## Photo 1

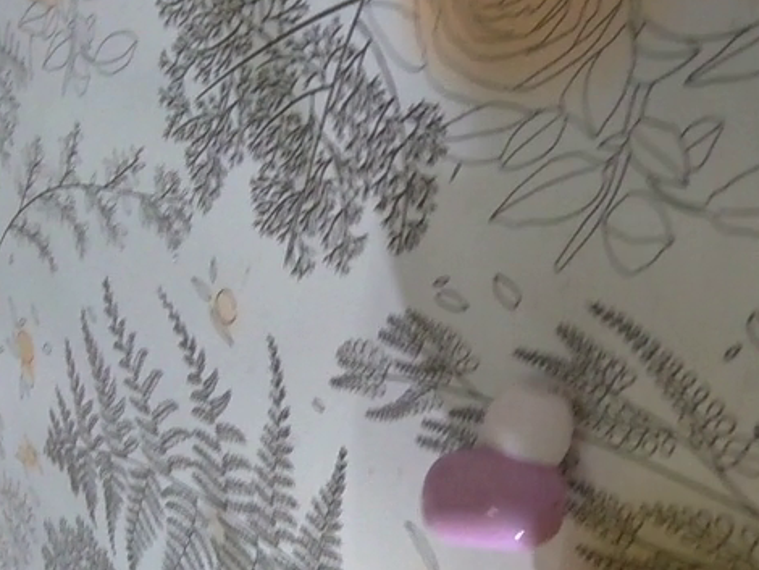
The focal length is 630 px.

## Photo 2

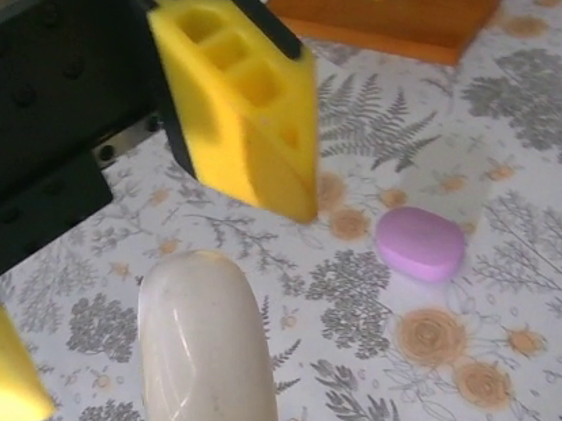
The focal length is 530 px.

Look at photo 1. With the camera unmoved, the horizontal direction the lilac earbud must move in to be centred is left.
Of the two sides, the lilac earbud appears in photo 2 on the right.
